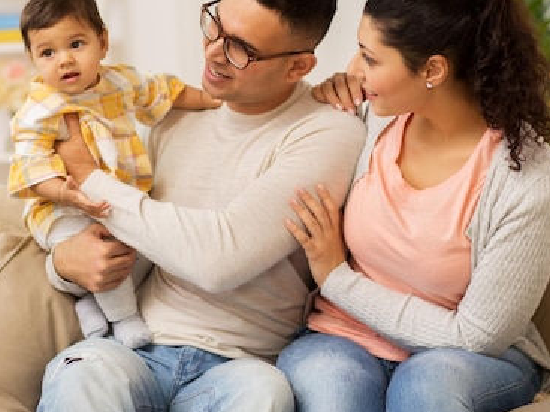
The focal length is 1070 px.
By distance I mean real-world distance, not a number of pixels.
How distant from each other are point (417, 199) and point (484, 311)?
21cm

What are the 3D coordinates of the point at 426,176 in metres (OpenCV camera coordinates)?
(0.26, -0.05, 1.83)

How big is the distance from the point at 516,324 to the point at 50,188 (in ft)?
2.76

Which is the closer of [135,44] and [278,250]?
[278,250]

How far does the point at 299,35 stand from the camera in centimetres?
192

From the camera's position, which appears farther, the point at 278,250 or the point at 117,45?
the point at 117,45

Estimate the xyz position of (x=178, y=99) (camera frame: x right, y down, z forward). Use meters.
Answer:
(-0.19, -0.21, 2.13)

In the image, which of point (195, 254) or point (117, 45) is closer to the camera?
point (195, 254)

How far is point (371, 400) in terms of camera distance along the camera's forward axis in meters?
1.70

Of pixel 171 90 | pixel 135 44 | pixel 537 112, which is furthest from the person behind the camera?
pixel 135 44

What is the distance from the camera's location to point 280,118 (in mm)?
1981

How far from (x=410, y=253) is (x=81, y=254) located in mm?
588

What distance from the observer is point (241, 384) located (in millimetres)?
1691

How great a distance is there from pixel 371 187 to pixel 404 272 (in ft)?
0.52

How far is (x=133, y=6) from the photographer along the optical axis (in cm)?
413

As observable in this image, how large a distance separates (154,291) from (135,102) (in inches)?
14.9

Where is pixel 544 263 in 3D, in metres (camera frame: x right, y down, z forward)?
(0.42, 0.09, 1.73)

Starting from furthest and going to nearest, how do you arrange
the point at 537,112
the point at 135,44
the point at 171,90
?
the point at 135,44 > the point at 171,90 > the point at 537,112

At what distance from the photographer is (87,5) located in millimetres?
1961

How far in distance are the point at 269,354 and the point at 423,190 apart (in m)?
0.42

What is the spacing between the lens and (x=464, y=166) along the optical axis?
70.5 inches

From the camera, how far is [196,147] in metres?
2.03

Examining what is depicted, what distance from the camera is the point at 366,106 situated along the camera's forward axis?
80.5 inches
